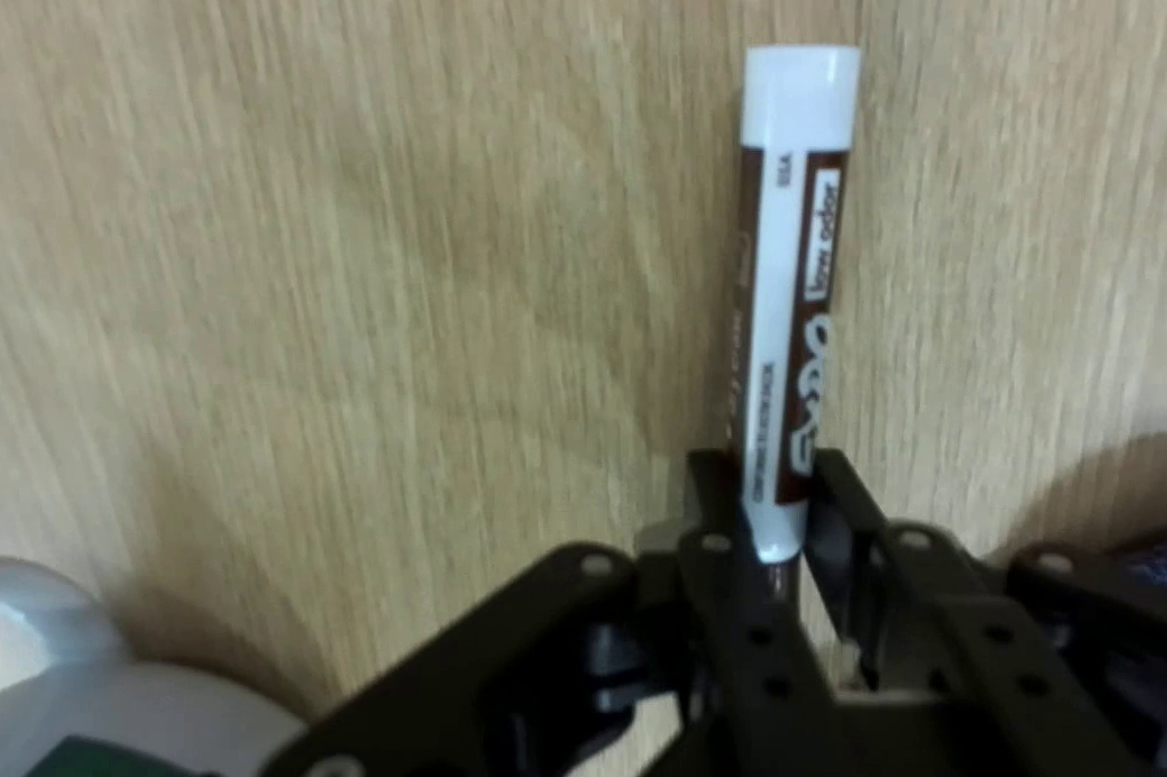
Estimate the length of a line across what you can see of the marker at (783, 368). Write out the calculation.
True size ≈ 8.9 cm
Edges: (772, 565), (803, 46)
Apparent size = √((803 − 772)² + (565 − 46)²) = 520 px
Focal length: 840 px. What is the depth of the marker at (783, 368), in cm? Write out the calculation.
Distance = focal length × true size ÷ apparent size = 840 × 8.9 ÷ 520 = 14.4 cm
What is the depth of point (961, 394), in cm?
16.9
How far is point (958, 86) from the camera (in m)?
0.15
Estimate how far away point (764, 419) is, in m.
0.15
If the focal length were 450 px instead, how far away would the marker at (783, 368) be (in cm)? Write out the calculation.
Distance = focal length × true size ÷ apparent size = 450 × 8.9 ÷ 520 = 7.7 cm
